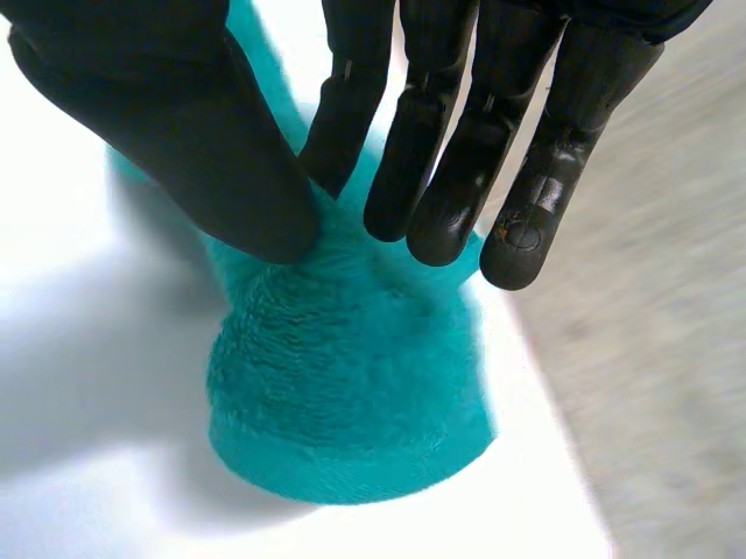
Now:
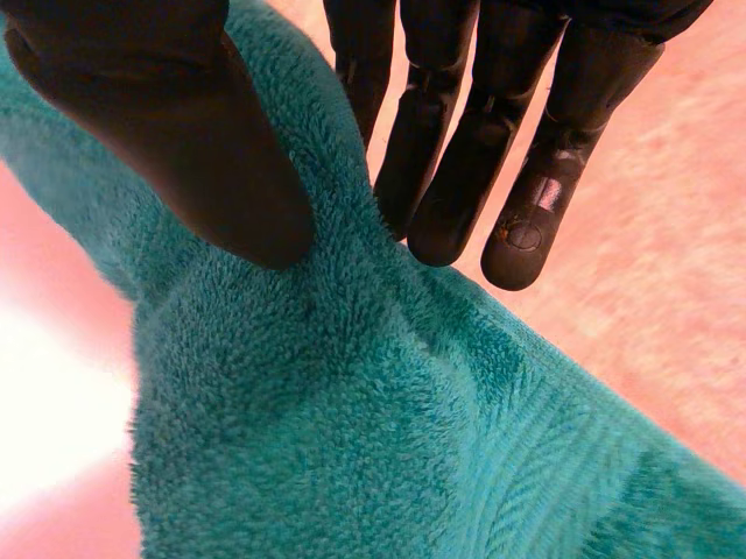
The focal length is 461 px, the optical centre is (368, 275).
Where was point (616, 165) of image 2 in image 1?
[741, 161]
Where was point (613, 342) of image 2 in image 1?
[685, 352]
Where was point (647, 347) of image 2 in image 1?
[724, 365]
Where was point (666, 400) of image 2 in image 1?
[731, 426]
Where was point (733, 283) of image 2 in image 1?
out of view
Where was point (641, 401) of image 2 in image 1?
[701, 421]
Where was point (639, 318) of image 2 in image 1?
[723, 332]
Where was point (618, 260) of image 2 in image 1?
[715, 265]
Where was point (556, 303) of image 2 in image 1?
[630, 297]
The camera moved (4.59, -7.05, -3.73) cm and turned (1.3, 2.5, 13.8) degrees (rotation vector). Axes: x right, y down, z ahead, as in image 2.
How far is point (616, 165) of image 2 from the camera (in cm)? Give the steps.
Same point in image 1: (741, 161)
Lens distortion: small
Corrected for the turn = (741, 161) rotated by (-1.3, -2.5, -13.8) degrees = (672, 96)
Shift in y = 96 - 165 = -69 px
Pixels from centre = 96 - 275 = -179 px
Depth = (focal length × move down - pixels from centre × move ahead) / shift = (461 × (-7.05) - (-179) × (-3.73)) / (-69) = (-3250.05 - 667.67) / (-69) = -3917.72 / (-69) = 56.8 cm
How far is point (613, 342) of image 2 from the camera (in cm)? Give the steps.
Same point in image 1: (685, 352)
Lens distortion: small
Corrected for the turn = (685, 352) rotated by (-1.3, -2.5, -13.8) degrees = (667, 287)
Shift in y = 287 - 342 = -55 px
Pixels from centre = 287 - 275 = 12 px
Depth = (focal length × move down - pixels from centre × move ahead) / shift = (461 × (-7.05) - 12 × (-3.73)) / (-55) = (-3250.05 - (-44.76)) / (-55) = -3205.29 / (-55) = 58.3 cm
